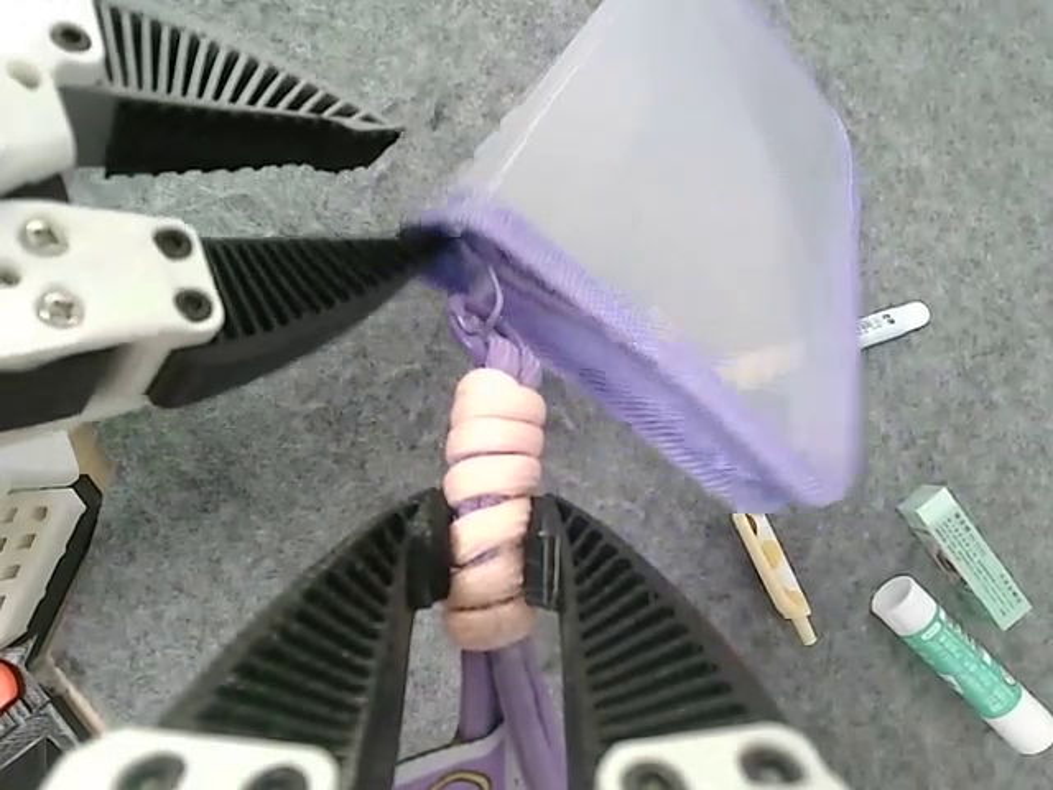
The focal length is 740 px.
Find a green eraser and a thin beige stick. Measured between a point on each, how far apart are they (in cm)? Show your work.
Green eraser: pixel (963, 553), depth ≈ 29.2 cm
Thin beige stick: pixel (775, 576), depth ≈ 28.6 cm
Difference in the image plane ≈ 7.6 cm
Depth difference = 29.2 - 28.6 = 0.6 cm
Total distance = √(difference in the image plane² + depth difference²) = √(7.6² + 0.6²) = 7.6 cm
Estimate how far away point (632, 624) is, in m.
0.09
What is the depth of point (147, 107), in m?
0.12
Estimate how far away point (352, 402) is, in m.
0.28
